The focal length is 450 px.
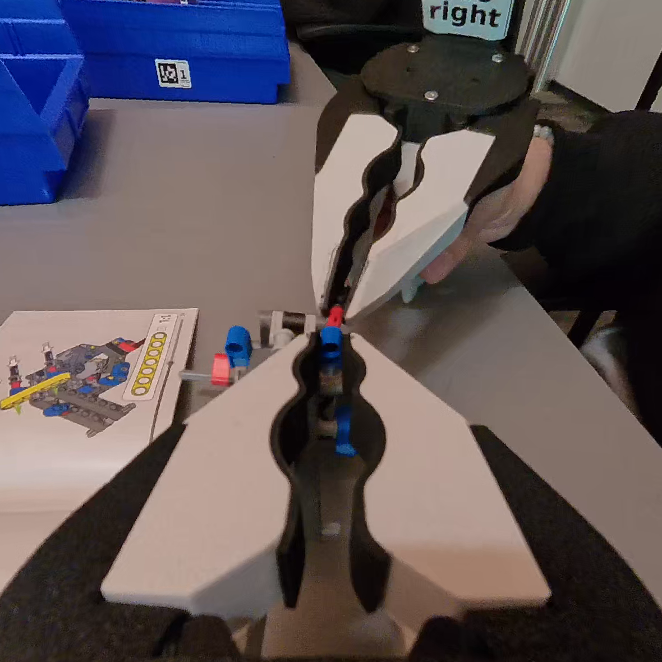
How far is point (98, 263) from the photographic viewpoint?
0.306 meters

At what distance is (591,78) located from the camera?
123.59 inches

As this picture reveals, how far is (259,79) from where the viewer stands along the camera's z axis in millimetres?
638

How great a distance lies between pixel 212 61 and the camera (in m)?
0.617

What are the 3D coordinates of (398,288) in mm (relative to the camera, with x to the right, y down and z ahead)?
(25, -15, 172)

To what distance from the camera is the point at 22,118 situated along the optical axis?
0.315 m

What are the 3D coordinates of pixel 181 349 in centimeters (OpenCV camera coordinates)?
(-8.0, 1.2, 24.1)

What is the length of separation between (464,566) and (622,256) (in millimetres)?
298

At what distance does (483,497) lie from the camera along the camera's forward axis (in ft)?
0.252

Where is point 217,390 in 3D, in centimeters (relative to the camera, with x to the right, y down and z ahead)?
(-5.8, 3.2, 22.8)

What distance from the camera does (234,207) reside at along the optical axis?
375mm

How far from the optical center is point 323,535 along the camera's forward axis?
16.9cm

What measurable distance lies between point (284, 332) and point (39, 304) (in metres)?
0.197

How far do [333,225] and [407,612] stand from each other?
13.7cm

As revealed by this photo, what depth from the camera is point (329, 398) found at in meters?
0.149
